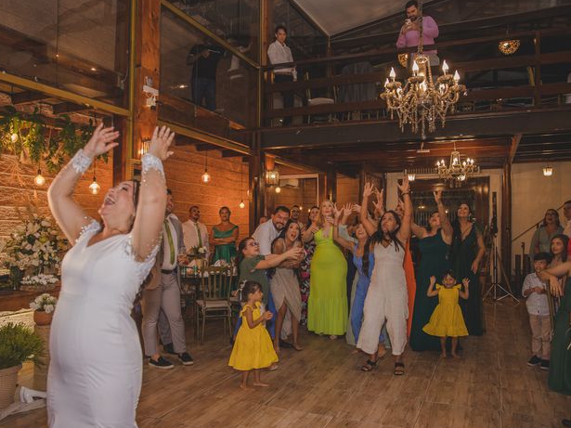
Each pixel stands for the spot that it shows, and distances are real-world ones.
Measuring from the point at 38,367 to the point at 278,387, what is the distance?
6.75ft

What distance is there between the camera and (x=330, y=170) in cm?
1173

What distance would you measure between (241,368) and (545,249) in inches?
241

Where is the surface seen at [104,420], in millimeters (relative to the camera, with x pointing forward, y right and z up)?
(1760, -665, -757)

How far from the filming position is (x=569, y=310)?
4.02m

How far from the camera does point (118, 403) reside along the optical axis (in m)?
1.78

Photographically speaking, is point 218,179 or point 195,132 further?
point 218,179

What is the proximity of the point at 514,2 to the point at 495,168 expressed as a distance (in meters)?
3.75

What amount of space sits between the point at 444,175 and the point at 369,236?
16.4ft

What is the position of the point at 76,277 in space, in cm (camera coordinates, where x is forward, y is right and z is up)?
(179, -78, -24)

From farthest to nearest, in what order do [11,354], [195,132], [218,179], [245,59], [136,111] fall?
[218,179] > [245,59] > [195,132] > [136,111] > [11,354]

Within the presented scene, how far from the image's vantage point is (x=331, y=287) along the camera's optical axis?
598 centimetres

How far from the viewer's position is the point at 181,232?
17.3 feet

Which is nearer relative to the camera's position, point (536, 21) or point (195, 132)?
point (195, 132)

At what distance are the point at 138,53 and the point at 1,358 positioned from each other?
4008mm

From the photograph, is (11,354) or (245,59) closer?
(11,354)

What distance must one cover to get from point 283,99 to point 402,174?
207 inches

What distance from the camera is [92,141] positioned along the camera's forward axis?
6.92 feet

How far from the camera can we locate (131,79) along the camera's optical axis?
6.15 meters

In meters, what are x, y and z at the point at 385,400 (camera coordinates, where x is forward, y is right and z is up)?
(4.06, 0.85, -1.59)

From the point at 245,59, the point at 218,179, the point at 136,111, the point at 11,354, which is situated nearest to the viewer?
the point at 11,354

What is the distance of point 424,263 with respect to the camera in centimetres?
561

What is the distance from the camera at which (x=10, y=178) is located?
6.32m
